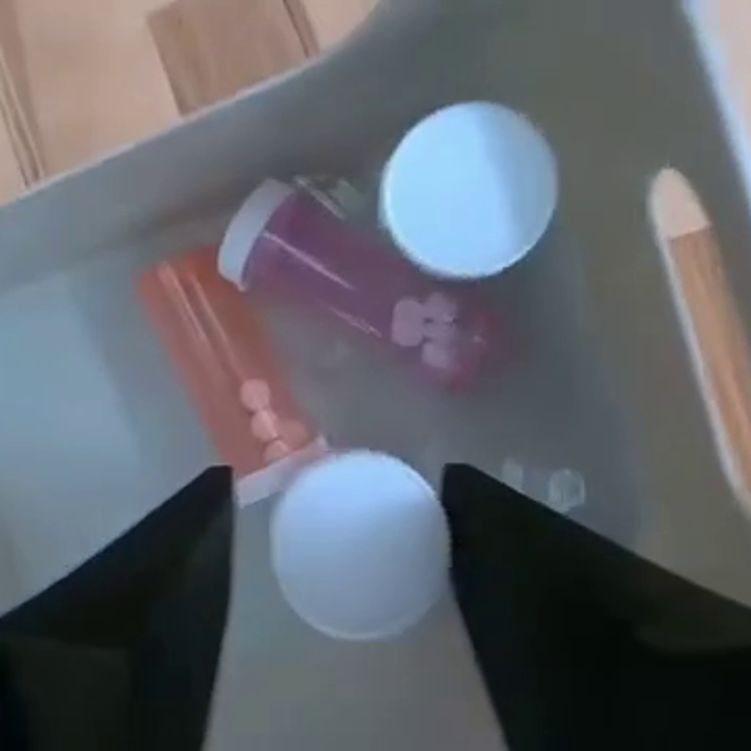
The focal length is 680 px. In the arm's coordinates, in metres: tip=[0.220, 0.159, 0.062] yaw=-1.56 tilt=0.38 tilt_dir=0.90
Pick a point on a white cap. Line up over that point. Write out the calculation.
White cap: pixel (359, 535)
Going straight down, the gripper lands at: (348, 489)
Gap right in the picture ≈ 0.005 m
Gap up in the picture ≈ -0.003 m
Picture right, in the arm's axes = (cos(yaw), sin(yaw)) = (cos(-1.56), sin(-1.56)) = (0.011, -1.000)
Picture up, in the arm's axes = (-sin(yaw), cos(yaw)) = (1.000, 0.011)
Move = gap right × picture right + gap up × picture up = 0.005 × (0.011, -1.000) + (-0.003) × (1.000, 0.011) = (-0.003, -0.005) m
New position = tip + move = (0.220, 0.159) + (-0.003, -0.005) = (0.217, 0.154) m
Length of the move = √((-0.003)² + (-0.005)²) = 0.006 m
Already lined up (within 0.02 m)? 0.006 < 0.02, so yes
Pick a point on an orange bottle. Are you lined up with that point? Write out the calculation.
Orange bottle: pixel (197, 295)
Going straight down, the gripper lands at: (348, 489)
Gap right in the picture ≈ -0.047 m
Gap up in the picture ≈ 0.031 m
Picture right, in the arm's axes = (cos(yaw), sin(yaw)) = (cos(-1.56), sin(-1.56)) = (0.011, -1.000)
Picture up, in the arm's axes = (-sin(yaw), cos(yaw)) = (1.000, 0.011)
Move = gap right × picture right + gap up × picture up = -0.047 × (0.011, -1.000) + 0.031 × (1.000, 0.011) = (0.030, 0.047) m
New position = tip + move = (0.220, 0.159) + (0.030, 0.047) = (0.250, 0.206) m
Length of the move = √(0.030² + 0.047²) = 0.056 m
Lined up (within 0.02 m)? 0.056 ≥ 0.02, so no
